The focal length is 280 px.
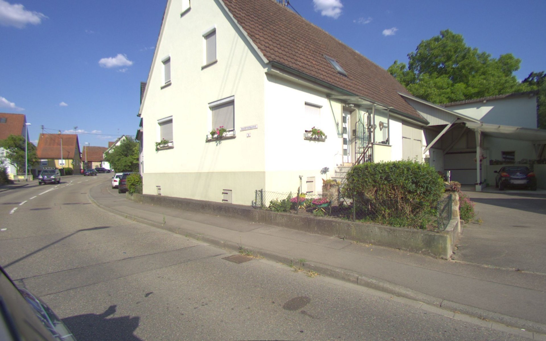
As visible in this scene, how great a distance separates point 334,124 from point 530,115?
54.9ft

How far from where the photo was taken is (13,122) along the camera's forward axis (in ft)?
168

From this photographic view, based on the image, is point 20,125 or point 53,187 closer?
point 53,187

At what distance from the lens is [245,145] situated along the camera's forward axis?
8.61 m

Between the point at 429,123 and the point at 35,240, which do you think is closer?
the point at 35,240

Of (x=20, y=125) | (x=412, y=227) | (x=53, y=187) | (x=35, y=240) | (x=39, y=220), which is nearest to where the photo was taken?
(x=412, y=227)

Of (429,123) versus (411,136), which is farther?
(429,123)

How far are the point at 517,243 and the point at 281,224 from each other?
5368 millimetres

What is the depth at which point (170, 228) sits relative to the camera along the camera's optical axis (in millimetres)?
9464

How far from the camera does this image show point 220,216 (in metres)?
8.90

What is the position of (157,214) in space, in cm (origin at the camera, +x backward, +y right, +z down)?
(-1206, -471, 185)

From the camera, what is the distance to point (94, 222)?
1235 cm

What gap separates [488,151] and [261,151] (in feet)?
64.6

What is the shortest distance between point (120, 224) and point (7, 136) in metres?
54.9

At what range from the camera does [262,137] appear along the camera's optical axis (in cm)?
807

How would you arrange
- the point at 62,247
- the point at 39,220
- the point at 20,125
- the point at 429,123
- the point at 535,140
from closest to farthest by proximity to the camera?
the point at 62,247, the point at 39,220, the point at 535,140, the point at 429,123, the point at 20,125

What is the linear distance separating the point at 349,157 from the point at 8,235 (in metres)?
12.7

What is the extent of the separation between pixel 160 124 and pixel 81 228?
5.09 metres

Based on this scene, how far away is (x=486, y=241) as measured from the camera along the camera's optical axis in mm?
6496

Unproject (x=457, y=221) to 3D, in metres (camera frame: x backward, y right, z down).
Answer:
(-5.85, 3.90, 1.04)

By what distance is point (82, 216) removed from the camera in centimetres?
1431

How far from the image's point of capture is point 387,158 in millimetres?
10743

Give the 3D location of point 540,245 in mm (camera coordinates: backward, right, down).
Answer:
(-6083, 5816, 1596)
